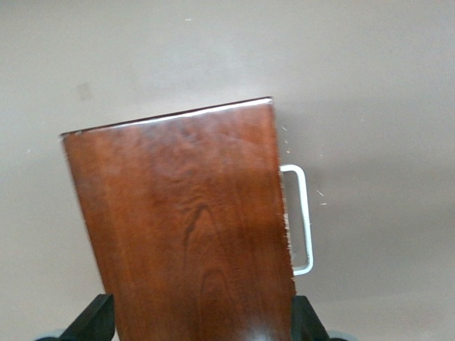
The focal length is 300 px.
Tell me the along-axis distance from the gripper's tips to the box at pixel <182, 240>. Answer in centimetres.
Something like 21.9 cm.
For alignment with the box at pixel <182, 240>, what lateral step should the arm take? Answer in centimetres.
From here, 4.1 cm to the left.
